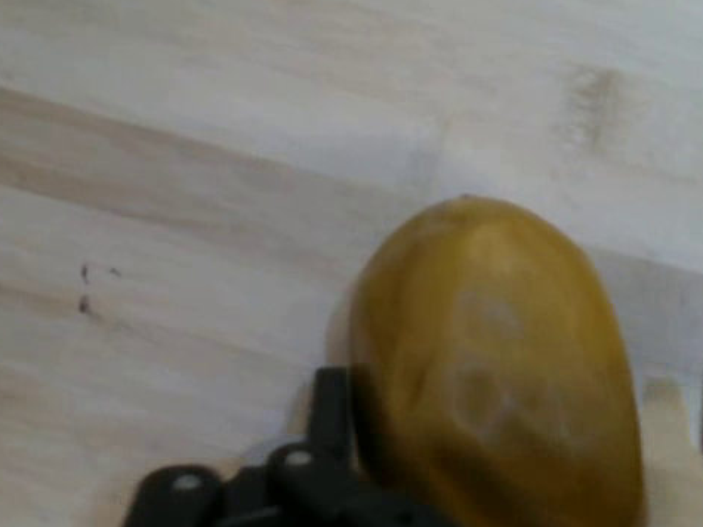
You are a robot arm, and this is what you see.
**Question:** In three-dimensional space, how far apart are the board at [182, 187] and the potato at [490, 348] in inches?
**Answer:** 4.0 inches

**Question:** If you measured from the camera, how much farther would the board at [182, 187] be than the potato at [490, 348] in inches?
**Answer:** 2.6 inches

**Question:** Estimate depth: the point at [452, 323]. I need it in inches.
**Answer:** 6.5 inches

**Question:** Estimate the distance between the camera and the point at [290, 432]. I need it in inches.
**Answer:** 8.5 inches

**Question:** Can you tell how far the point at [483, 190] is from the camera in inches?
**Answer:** 9.0 inches

